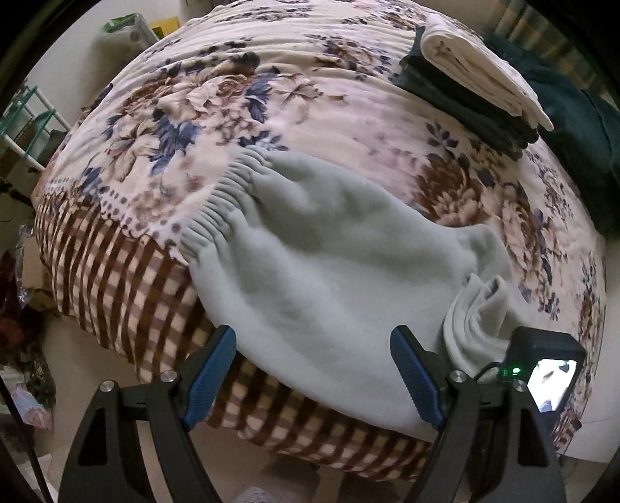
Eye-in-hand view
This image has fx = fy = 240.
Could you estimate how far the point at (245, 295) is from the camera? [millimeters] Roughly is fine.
206 millimeters
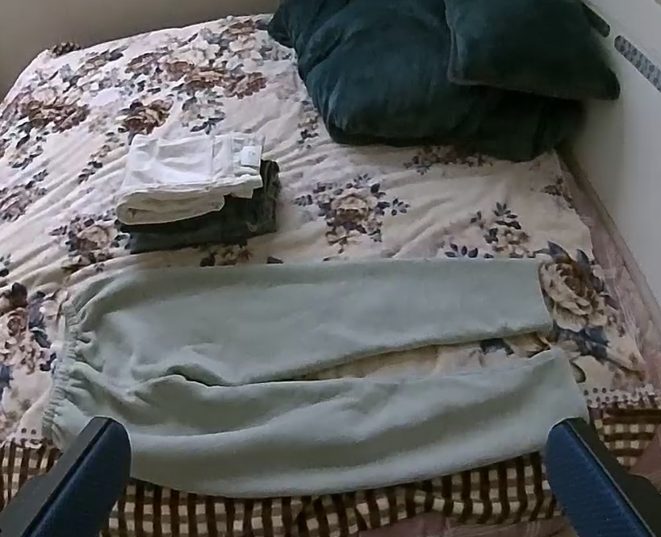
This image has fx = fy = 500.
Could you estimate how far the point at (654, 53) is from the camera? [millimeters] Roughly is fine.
939 millimeters
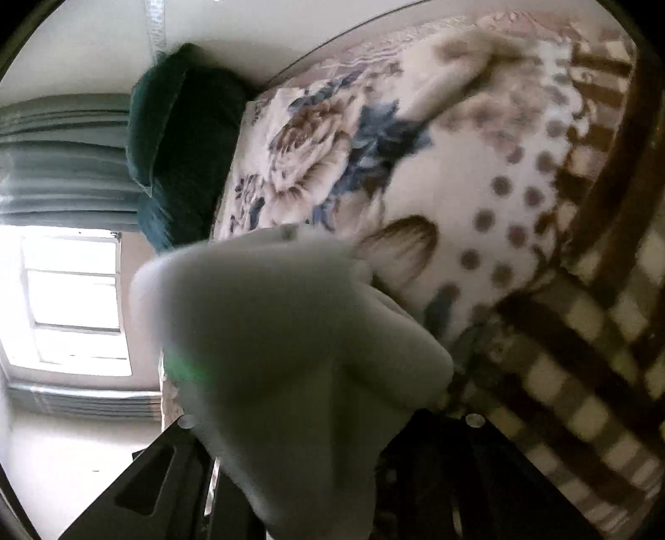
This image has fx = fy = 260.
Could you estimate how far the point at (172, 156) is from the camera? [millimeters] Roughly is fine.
585 millimeters
